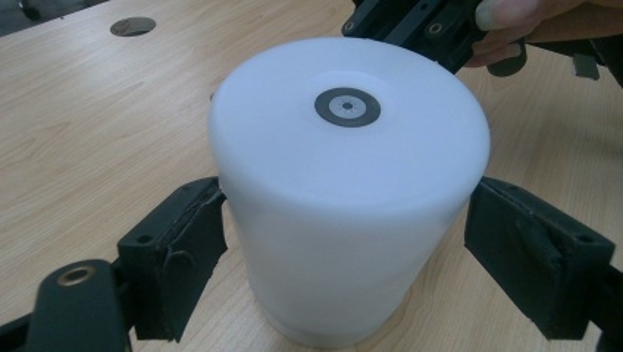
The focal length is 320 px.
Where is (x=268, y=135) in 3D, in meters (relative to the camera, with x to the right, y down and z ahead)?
(-0.010, -0.009, 0.073)

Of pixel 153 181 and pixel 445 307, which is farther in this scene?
pixel 153 181

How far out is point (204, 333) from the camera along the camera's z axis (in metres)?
0.164

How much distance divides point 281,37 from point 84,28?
0.224 metres

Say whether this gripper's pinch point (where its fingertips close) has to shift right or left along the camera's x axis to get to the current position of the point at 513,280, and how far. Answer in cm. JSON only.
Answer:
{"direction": "right", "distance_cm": 3.9}

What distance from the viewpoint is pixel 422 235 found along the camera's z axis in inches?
2.79

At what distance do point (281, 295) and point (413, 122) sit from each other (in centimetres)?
6.9

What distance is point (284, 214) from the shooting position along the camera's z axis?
0.214 feet

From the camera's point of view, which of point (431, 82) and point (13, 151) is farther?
point (13, 151)

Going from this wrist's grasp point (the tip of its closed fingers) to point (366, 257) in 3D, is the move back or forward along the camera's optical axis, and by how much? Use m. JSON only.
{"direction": "back", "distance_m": 0.041}

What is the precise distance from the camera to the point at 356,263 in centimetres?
7.4

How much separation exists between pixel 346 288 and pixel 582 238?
5.9cm

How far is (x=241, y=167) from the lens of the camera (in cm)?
6.8

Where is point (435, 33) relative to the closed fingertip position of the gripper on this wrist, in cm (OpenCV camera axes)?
(4.3, -6.8, 2.1)

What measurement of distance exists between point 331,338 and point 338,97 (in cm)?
11.5

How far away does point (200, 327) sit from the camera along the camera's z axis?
0.542ft

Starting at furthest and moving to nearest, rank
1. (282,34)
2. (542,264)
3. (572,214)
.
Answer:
(282,34) > (572,214) > (542,264)

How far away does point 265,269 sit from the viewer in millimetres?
94

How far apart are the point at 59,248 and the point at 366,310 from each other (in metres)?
0.185

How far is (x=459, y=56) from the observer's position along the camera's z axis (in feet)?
0.477

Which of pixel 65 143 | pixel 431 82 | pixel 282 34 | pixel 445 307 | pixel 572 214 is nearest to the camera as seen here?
pixel 431 82

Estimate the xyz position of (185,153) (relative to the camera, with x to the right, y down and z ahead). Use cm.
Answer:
(-9.6, -1.8, 24.3)

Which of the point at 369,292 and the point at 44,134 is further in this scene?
the point at 44,134

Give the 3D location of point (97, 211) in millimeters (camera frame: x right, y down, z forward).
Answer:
(-140, 23, 207)

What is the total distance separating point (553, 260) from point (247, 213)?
6.6 centimetres

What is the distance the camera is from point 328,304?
4.50 inches

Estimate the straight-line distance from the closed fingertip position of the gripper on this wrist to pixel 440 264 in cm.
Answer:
11.4
